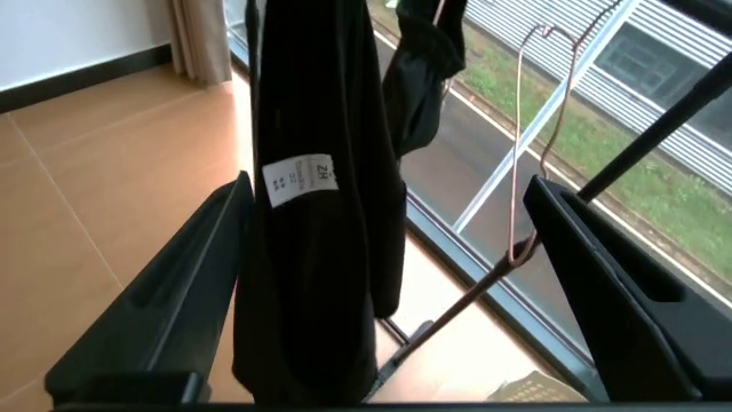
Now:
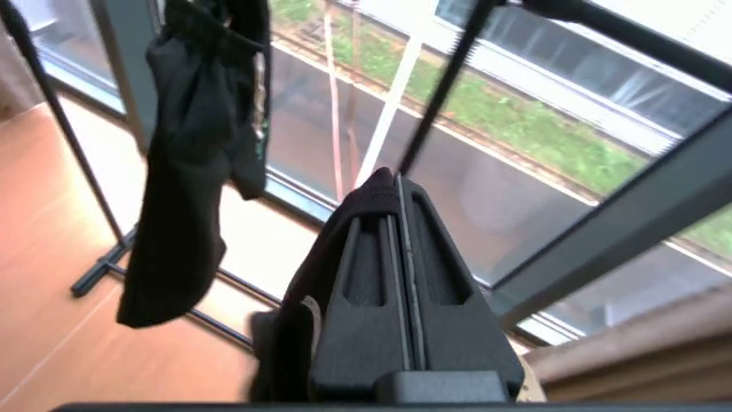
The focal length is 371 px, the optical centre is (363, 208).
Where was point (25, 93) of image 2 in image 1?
[220, 71]
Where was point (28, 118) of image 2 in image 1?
[217, 91]
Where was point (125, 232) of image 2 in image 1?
hidden
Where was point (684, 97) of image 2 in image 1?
out of view
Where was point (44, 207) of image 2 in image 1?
[208, 168]
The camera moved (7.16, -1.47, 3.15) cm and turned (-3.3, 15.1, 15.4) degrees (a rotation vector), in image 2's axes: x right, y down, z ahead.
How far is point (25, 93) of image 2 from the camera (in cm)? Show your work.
Same point in image 1: (220, 71)
Lens distortion: too large to triangulate
Estimated depth ≈ 152.8 cm
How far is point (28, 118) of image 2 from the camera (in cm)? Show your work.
Same point in image 1: (217, 91)
Lens distortion: too large to triangulate
Estimated depth ≈ 150.4 cm
